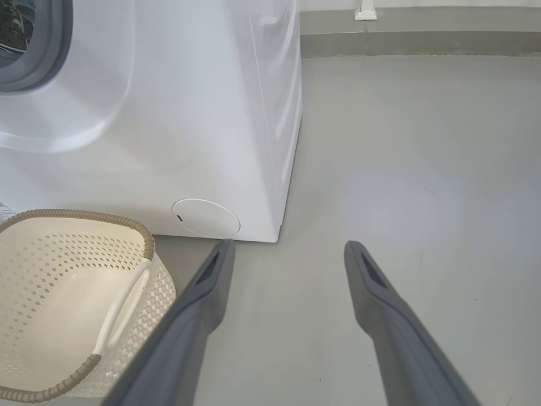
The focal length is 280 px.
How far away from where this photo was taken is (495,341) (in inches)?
13.13

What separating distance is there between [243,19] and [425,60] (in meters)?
0.770

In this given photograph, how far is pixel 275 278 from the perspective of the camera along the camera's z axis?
0.429 m

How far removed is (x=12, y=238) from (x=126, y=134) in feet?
0.915

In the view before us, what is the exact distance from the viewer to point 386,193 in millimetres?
504

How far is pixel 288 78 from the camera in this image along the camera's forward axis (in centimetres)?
43.8

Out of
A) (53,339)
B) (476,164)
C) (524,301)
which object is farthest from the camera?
(476,164)

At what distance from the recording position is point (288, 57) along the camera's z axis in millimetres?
435

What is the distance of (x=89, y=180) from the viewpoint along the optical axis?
1.286 feet

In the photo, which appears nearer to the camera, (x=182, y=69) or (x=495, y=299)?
(x=182, y=69)

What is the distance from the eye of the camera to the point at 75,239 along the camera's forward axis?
0.433 metres

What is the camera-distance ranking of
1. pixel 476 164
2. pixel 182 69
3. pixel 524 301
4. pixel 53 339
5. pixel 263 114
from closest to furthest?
pixel 182 69 → pixel 263 114 → pixel 524 301 → pixel 53 339 → pixel 476 164

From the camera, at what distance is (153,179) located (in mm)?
366

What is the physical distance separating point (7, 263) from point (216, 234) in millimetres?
313

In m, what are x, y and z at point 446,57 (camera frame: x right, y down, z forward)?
(0.512, -0.424, 0.768)

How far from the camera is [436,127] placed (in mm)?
600

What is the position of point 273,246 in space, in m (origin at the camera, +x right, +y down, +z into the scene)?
(0.004, 0.074, 0.466)

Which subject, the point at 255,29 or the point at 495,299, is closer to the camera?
the point at 255,29

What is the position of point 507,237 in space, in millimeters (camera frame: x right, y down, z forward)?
(382, 55, 421)

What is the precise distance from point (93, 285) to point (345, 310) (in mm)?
416

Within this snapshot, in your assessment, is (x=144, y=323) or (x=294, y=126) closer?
(x=144, y=323)

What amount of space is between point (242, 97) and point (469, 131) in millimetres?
570

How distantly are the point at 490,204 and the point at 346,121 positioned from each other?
0.338m
